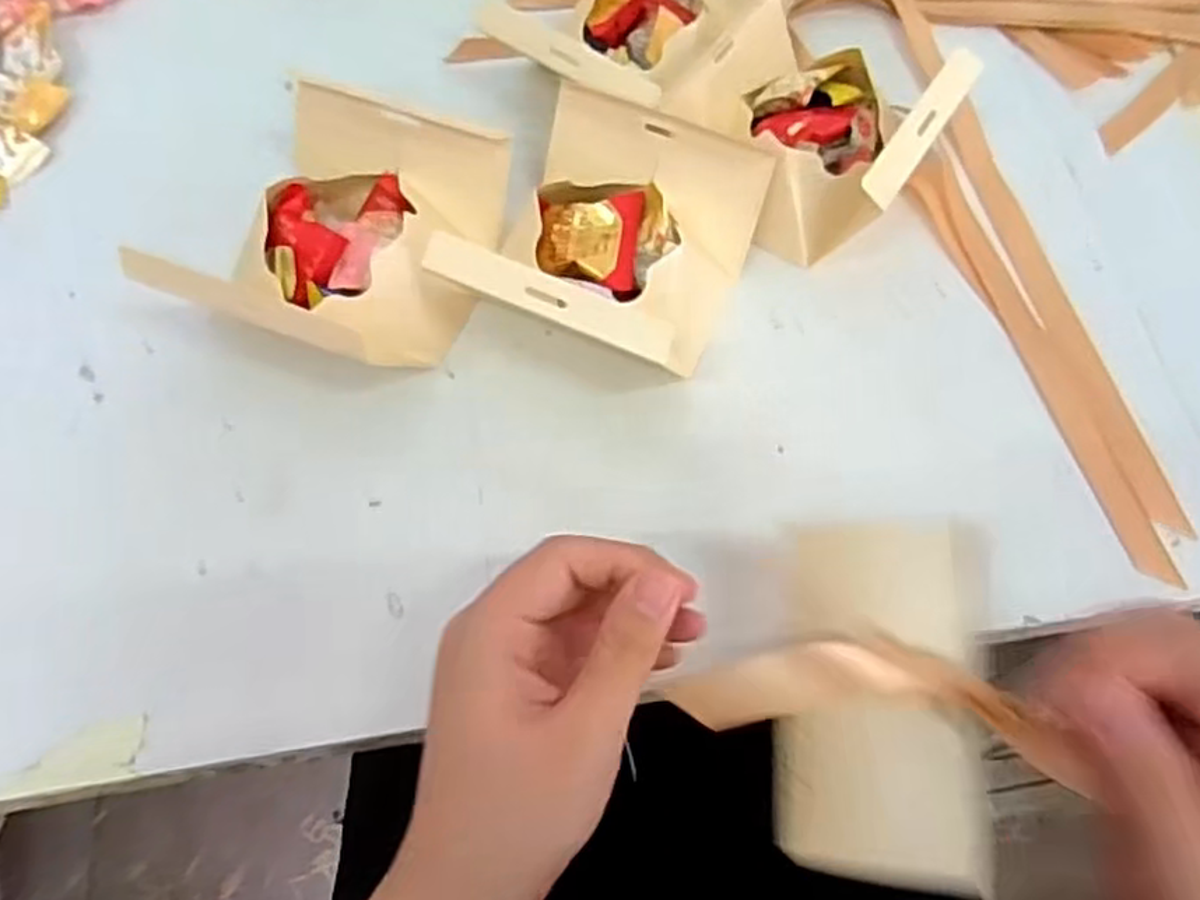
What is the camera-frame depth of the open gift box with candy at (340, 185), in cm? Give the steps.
Edges: (121, 246), (446, 354)
Physical size across the view ≈ 17.9 cm
Apparent size = √((446 − 121)² + (354 − 246)²) = 342 px
Focal length ≈ 910 px
Distance = focal length × physical size ÷ apparent size = 910 × 17.9 ÷ 342 = 47.6 cm
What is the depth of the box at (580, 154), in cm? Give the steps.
Edges: (432, 235), (705, 351)
Physical size across the view ≈ 15.7 cm
Apparent size = √((705 − 432)² + (351 − 235)²) = 297 px
Distance = focal length × physical size ÷ apparent size = 910 × 15.7 ÷ 297 = 48.1 cm
